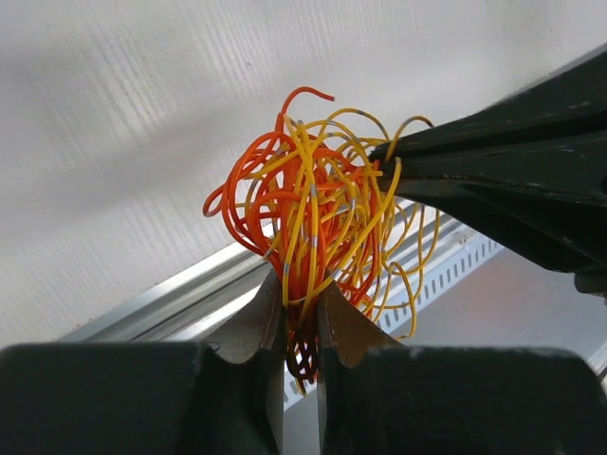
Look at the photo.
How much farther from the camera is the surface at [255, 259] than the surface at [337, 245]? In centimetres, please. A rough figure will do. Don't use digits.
sixteen centimetres
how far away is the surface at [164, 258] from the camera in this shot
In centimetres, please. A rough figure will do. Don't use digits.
twenty-four centimetres
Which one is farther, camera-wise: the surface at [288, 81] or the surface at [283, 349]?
the surface at [288, 81]
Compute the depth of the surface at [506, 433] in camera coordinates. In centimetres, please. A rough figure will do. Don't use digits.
three centimetres
